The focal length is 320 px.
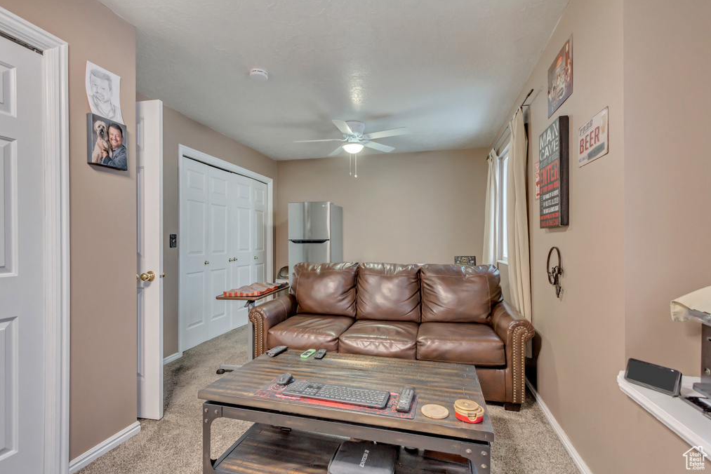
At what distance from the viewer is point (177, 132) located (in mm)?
3335

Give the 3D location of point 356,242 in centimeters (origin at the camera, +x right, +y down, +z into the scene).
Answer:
(1, 9, 511)

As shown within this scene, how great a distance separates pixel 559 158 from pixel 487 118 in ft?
6.29

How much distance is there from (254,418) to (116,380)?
3.52 feet

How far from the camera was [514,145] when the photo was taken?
8.59ft

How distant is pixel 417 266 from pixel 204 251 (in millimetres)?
2454

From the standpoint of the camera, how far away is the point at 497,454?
1762mm

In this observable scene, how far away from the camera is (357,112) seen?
3318 mm

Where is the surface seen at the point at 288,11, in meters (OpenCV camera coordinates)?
(-0.38, -1.29, 1.84)

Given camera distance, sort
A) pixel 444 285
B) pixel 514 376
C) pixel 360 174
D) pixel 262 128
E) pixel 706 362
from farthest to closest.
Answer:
pixel 360 174 → pixel 262 128 → pixel 444 285 → pixel 514 376 → pixel 706 362

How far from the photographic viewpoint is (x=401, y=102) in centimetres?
308

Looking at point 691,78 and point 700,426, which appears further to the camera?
point 691,78

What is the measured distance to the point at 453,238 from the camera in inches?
187

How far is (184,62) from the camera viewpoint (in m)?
2.37

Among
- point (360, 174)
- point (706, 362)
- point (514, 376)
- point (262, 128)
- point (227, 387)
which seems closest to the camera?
point (706, 362)

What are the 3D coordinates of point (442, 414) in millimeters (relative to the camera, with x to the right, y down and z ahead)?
(333, 675, 1228)

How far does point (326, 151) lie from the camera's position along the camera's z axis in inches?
188

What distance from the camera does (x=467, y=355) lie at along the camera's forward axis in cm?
226

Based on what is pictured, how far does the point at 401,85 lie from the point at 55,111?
2.30m

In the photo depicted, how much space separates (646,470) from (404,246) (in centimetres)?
387

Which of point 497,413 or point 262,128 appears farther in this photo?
point 262,128

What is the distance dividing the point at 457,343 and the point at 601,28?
1927 mm

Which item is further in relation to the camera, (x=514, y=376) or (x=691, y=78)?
(x=514, y=376)
